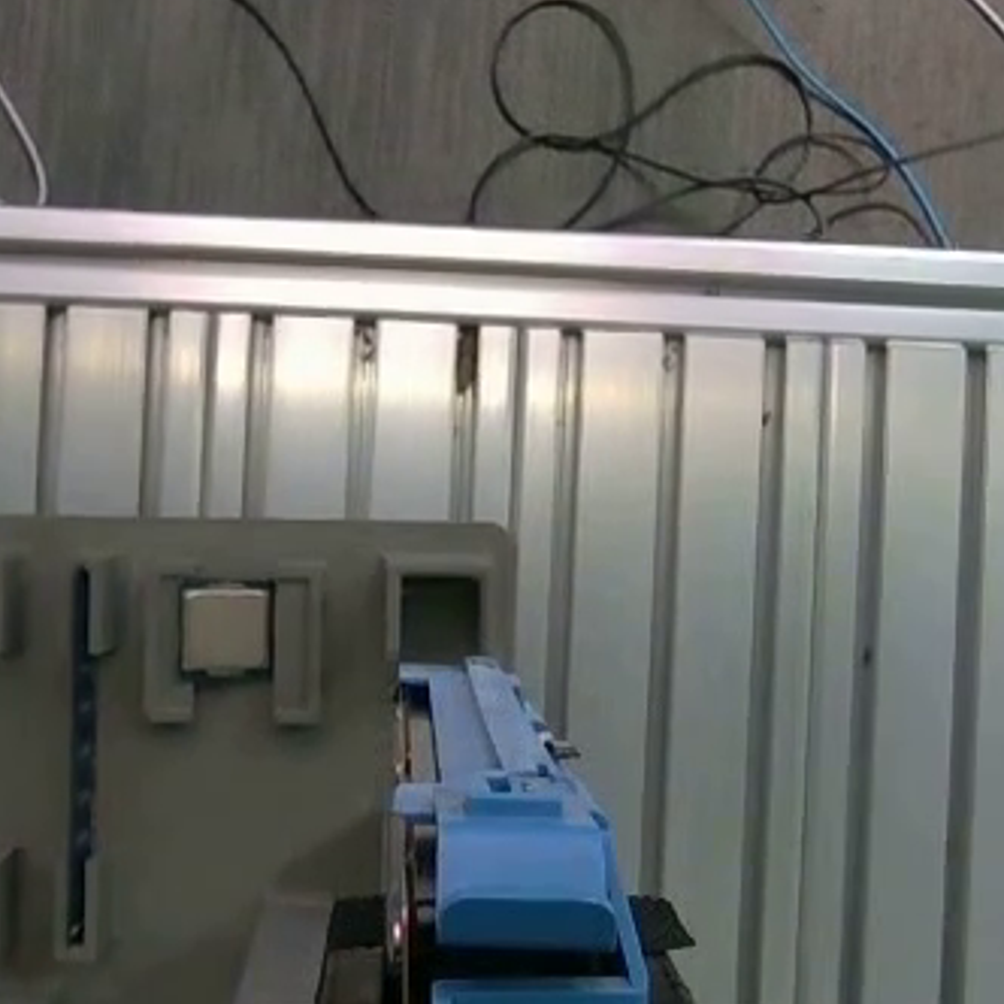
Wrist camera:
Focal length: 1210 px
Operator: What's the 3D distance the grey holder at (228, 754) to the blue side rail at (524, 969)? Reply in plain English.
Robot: Close to 13.5 inches.
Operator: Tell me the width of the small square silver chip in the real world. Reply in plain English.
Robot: Roughly 1.2 inches.
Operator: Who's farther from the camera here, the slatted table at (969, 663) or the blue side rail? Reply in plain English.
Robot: Looks like the slatted table.
